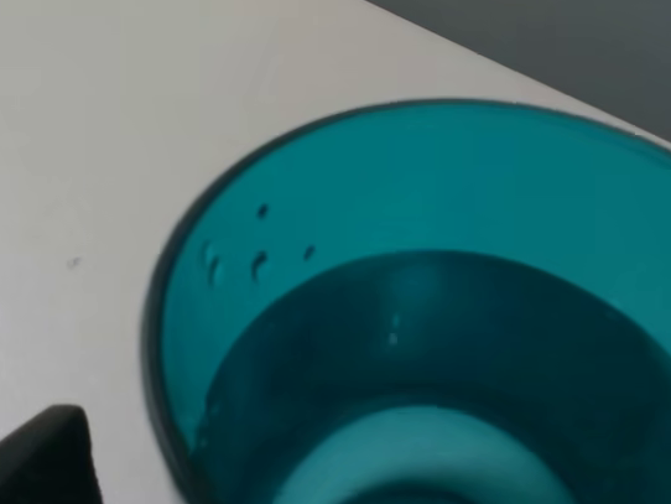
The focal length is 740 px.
Point column 136, row 316 has a depth from the camera of 187 mm.
Point column 450, row 474 has a depth from the camera of 149 mm.
Point column 135, row 310 has a depth from the camera of 188 mm.
